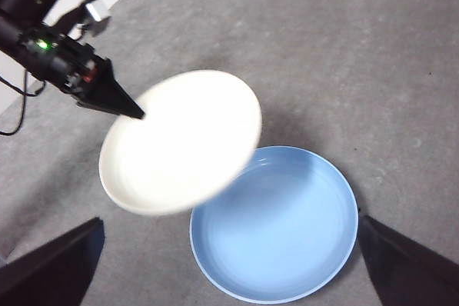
Question: Would moving the gripper 54 centimetres in its pointing direction leave it still before the blue plate at (274, 226)? Reply YES or NO.
Answer: NO

Question: to reach the blue plate at (274, 226) do the jaws go right? Reply YES or NO.
Answer: YES

